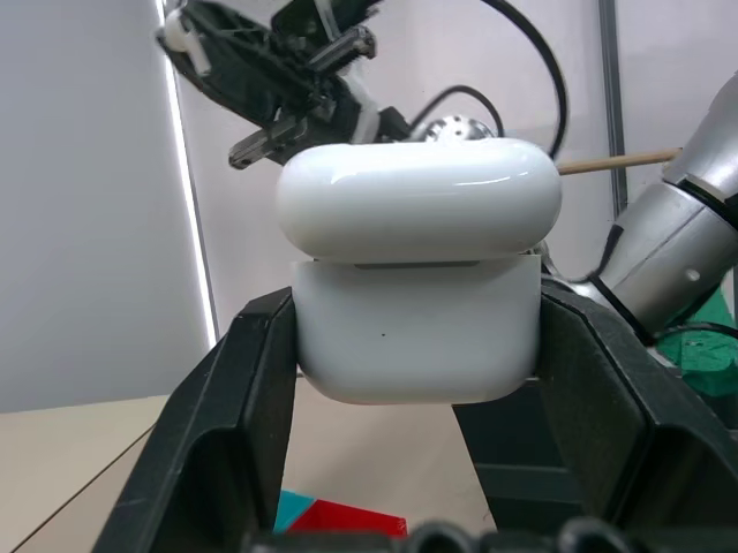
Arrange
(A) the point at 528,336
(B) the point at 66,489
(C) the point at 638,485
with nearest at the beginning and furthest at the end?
(C) the point at 638,485 → (A) the point at 528,336 → (B) the point at 66,489

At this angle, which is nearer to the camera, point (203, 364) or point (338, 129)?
point (203, 364)

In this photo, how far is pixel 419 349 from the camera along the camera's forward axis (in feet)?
0.289

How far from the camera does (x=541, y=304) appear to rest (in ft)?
0.298

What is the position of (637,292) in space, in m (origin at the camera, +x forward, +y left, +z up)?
(0.278, -0.168, -0.008)

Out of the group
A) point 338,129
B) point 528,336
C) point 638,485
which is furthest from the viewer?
point 338,129

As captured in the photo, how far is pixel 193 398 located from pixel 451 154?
2.17 inches

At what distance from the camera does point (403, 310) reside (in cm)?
8.8

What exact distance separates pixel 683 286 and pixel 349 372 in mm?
267

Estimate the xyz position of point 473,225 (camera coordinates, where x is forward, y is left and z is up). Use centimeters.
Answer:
(7.5, -1.7, 0.9)

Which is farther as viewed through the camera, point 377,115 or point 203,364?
point 377,115

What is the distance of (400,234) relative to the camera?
0.077 metres

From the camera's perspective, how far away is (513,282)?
3.37 inches

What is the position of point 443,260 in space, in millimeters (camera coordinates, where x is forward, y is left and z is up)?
(83, -14, 3)

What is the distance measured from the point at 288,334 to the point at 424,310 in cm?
2.7

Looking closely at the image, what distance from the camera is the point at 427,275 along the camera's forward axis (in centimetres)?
8.7

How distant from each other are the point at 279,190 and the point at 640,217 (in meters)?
0.281

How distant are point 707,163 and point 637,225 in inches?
2.00

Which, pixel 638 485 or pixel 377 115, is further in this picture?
pixel 377 115

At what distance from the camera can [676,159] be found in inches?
11.27

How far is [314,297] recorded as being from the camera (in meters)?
0.089

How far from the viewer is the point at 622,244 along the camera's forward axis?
289 millimetres

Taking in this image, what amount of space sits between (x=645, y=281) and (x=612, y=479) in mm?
254
